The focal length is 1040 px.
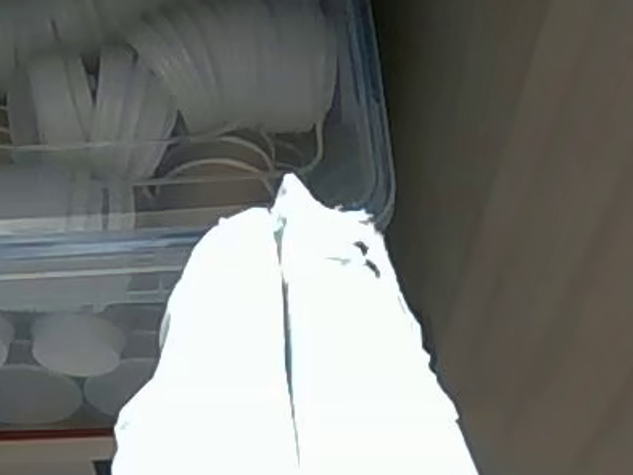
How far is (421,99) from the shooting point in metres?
0.586

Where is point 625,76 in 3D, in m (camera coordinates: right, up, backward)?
(0.087, 0.046, -0.315)

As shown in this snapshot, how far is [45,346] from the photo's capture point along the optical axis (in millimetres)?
635

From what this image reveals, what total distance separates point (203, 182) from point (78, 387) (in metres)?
0.167

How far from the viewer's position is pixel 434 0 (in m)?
0.543

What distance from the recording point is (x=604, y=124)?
334mm

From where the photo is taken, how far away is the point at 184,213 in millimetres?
562

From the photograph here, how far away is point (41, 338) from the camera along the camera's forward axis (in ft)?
2.064

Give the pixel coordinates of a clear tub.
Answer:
[110,239]

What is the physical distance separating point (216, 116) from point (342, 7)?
102 millimetres

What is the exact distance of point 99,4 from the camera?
0.661 metres

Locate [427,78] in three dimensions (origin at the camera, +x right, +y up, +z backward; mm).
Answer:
(56, 83, -566)

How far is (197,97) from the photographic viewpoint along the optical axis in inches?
24.94

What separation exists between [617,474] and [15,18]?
475 mm
